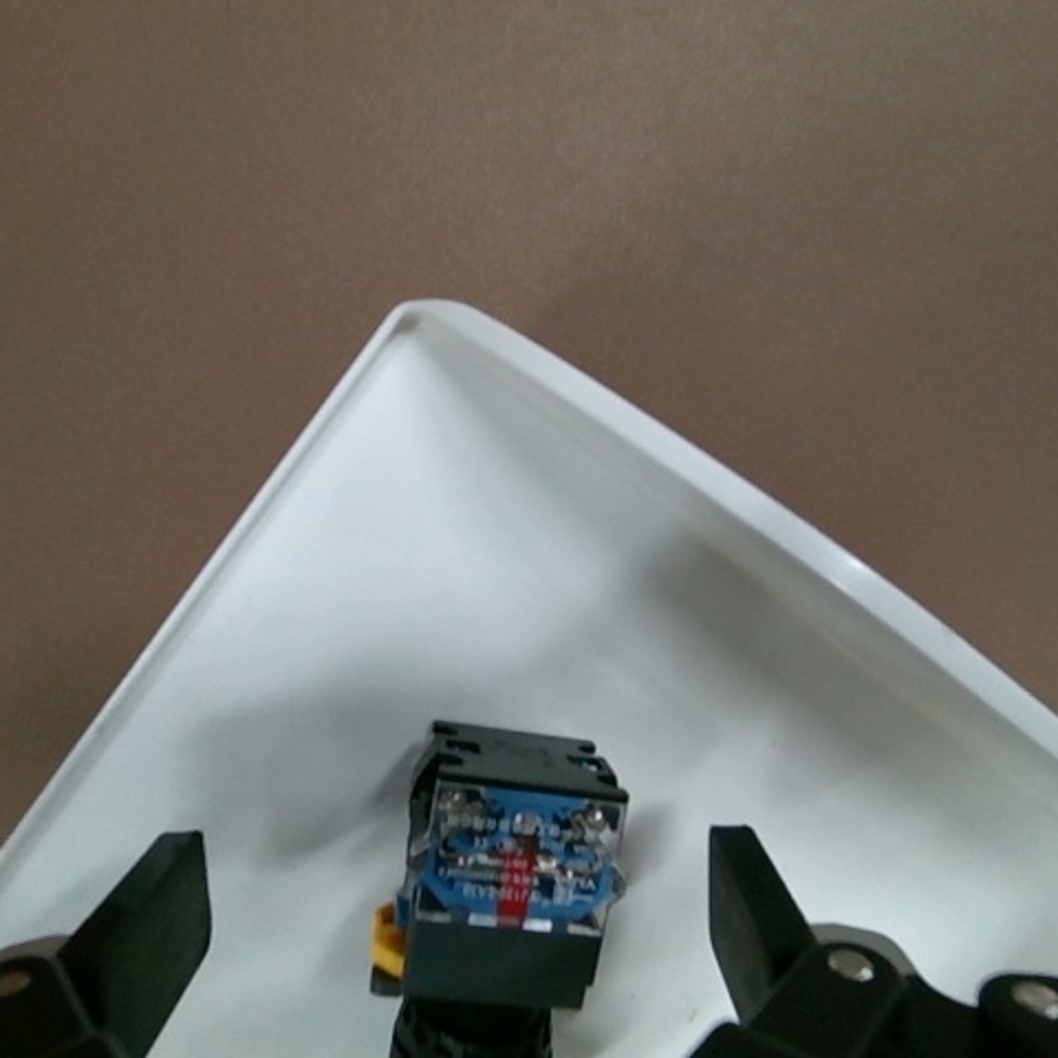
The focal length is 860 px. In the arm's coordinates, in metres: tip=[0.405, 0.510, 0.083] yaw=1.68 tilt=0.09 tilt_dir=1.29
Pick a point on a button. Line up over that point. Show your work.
Button: pixel (455, 893)
Going straight down, the gripper lands at: (458, 842)
Gap right in the image ≈ -0.001 m
Gap up in the image ≈ 0.005 m, ignoring height (the point only appears below the landing spot because of the viewpoint)
Image right, in the arm's axes = (cos(yaw), sin(yaw)) = (cos(1.68), sin(1.68)) = (-0.109, 0.994)
Image up, in the arm's axes = (-sin(yaw), cos(yaw)) = (-0.994, -0.109)
Move = gap right × image right + gap up × image up = -0.001 × (-0.109, 0.994) + 0.005 × (-0.994, -0.109) = (-0.005, -0.002) m
New position = tip + move = (0.405, 0.510) + (-0.005, -0.002) = (0.400, 0.508) m
Length of the move = √((-0.005)² + (-0.002)²) = 0.005 m
Lined up before the move (within 0.02 m)? 0.005 < 0.02, so yes
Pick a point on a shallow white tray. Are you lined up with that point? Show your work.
Shallow white tray: pixel (468, 554)
Going straight down, the gripper lands at: (458, 842)
Gap right in the image ≈ 0.003 m
Gap up in the image ≈ 0.057 m
Image right, in the arm's axes = (cos(yaw), sin(yaw)) = (cos(1.68), sin(1.68)) = (-0.109, 0.994)
Image up, in the arm's axes = (-sin(yaw), cos(yaw)) = (-0.994, -0.109)
Move = gap right × image right + gap up × image up = 0.003 × (-0.109, 0.994) + 0.057 × (-0.994, -0.109) = (-0.057, -0.003) m
New position = tip + move = (0.405, 0.510) + (-0.057, -0.003) = (0.348, 0.507) m
Length of the move = √((-0.057)² + (-0.003)²) = 0.057 m
Lined up (within 0.02 m)? 0.057 ≥ 0.02, so no
